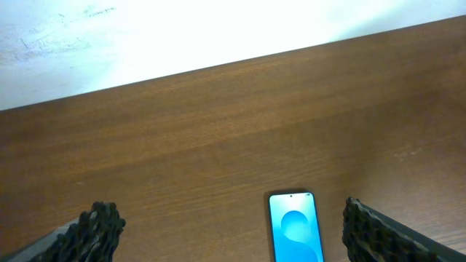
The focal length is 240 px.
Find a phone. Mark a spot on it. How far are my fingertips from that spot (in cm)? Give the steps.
Where the fingertips would meet: at (231, 215), depth ≈ 9.5 cm
Phone: at (296, 243), depth ≈ 36.8 cm
Ahead = object depth - fingertip depth = 36.8 - 9.5 = 27.3 cm
Right of the fingertips ≈ 10.0 cm
Down from the fingertips ≈ 14.2 cm
Total distance = √(ahead² + right² + down²) = √(27.3² + 10.0² + 14.2²) = 32.4 cm
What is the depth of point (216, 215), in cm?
38.2
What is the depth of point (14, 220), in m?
0.37
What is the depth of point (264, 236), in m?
0.38
